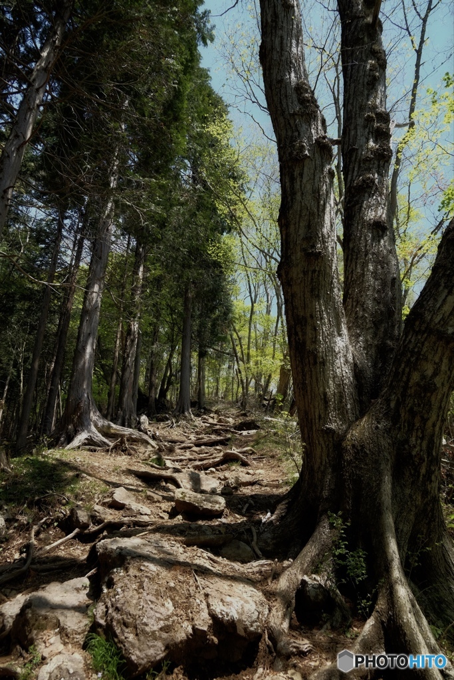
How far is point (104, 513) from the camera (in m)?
4.098
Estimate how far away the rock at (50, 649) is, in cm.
221.1
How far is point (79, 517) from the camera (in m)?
3.906
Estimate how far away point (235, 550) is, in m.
3.285
